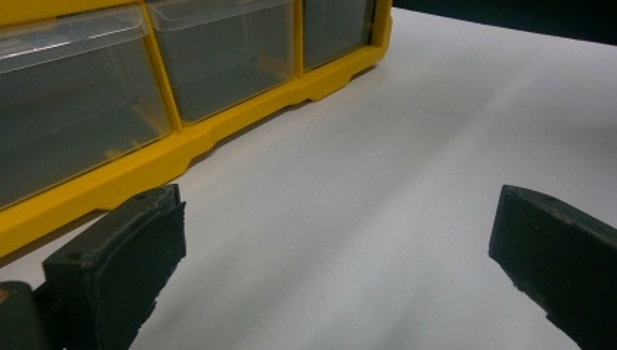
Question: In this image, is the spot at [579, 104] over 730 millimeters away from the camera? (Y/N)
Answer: N

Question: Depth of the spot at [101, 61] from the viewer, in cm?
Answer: 16.4 centimeters

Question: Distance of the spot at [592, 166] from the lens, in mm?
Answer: 236 millimeters

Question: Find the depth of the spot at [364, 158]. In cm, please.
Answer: 24.6 centimeters

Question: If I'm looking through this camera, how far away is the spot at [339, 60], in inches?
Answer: 12.7 inches

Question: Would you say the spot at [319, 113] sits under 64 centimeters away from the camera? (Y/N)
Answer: Y

